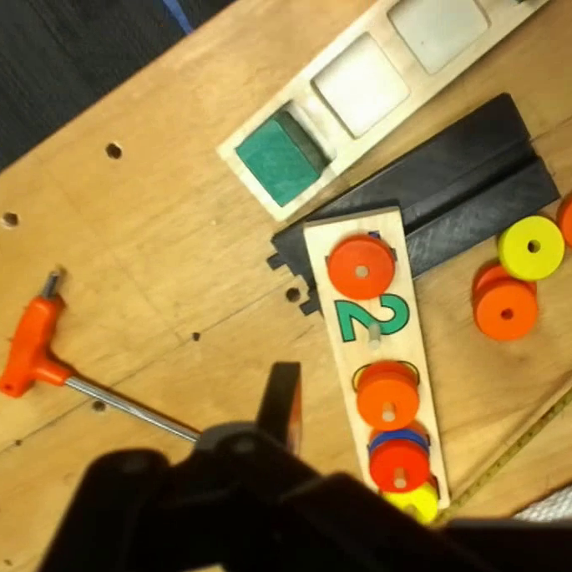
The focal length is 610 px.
Would nudging the camera rightward bring the wooden block at pixel <388, 311> closer to the middle of the view?

yes

Should I advise someone starting from the yellow disc at pixel <529, 243> to search to the right in the image for the wooden block at pixel <388, 311>?

no

Sweeping your gaze from the left side of the picture, which of the orange disc at pixel <362, 257> or the yellow disc at pixel <529, 243> would you notice later?

the yellow disc

